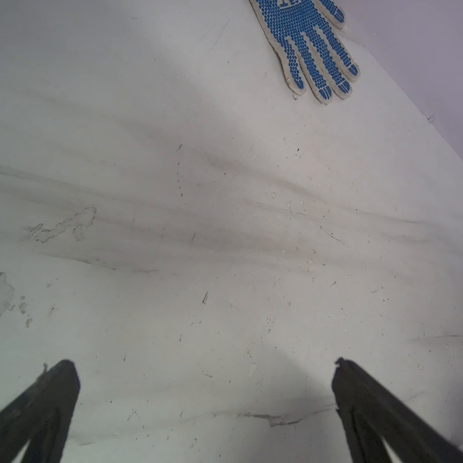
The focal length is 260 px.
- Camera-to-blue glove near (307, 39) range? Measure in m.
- The distance from the camera to the blue glove near (307, 39) comes out to 0.307 m.
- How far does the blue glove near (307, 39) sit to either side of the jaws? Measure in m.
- Laterally, the blue glove near (307, 39) lies away from the gripper tips by 0.115 m to the right.
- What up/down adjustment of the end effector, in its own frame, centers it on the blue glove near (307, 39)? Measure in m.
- Relative to where the jaws point in the wrist view, the blue glove near (307, 39) is 0.135 m up.
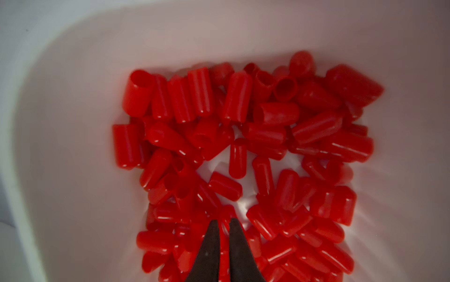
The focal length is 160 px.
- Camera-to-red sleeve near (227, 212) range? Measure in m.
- The distance from the camera to the red sleeve near (227, 212) comes out to 0.109 m.
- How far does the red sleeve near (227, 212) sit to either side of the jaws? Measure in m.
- Laterally, the red sleeve near (227, 212) lies away from the gripper tips by 0.003 m to the right.
